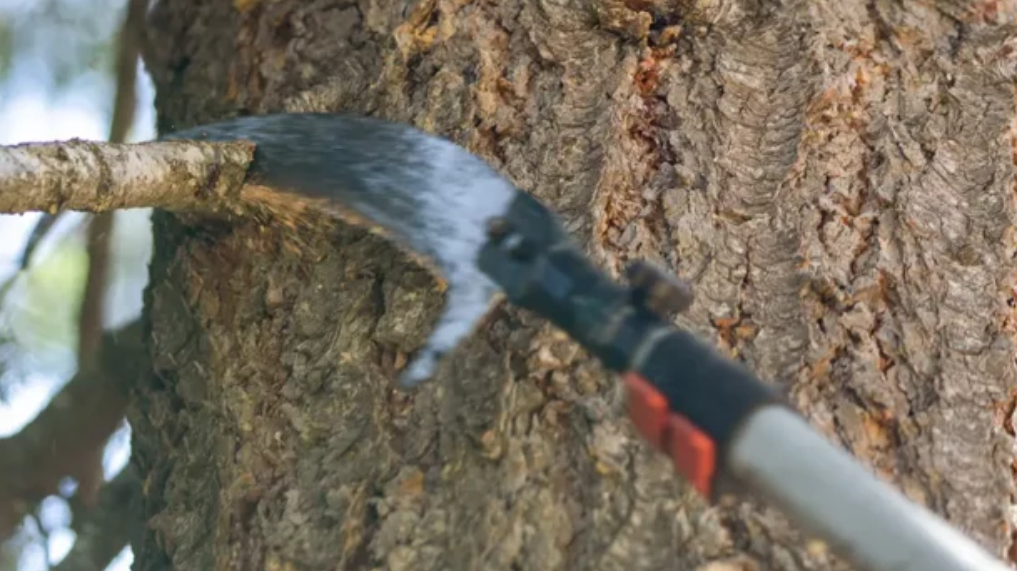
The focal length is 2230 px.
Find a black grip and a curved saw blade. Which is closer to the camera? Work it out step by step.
Black grip: at (618, 323), depth ≈ 82.7 cm
Curved saw blade: at (388, 199), depth ≈ 92.3 cm
Depths: 82.7 < 92.3
Closer: black grip
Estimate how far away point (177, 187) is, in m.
0.940
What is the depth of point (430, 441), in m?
0.913
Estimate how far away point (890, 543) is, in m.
0.762
